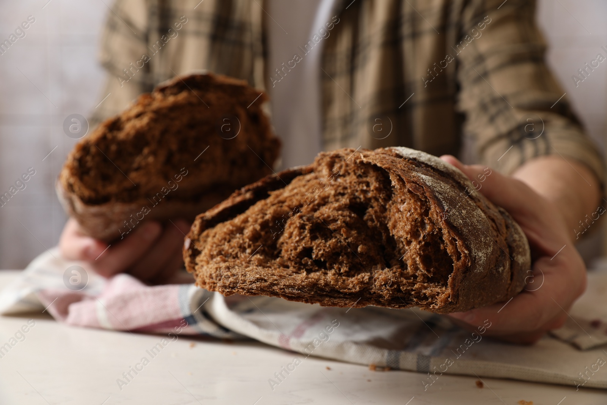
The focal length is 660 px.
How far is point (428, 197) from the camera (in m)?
0.334
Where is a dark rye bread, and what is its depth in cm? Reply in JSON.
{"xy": [361, 237], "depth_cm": 36.1}
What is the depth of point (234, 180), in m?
0.528
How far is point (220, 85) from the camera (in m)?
0.502
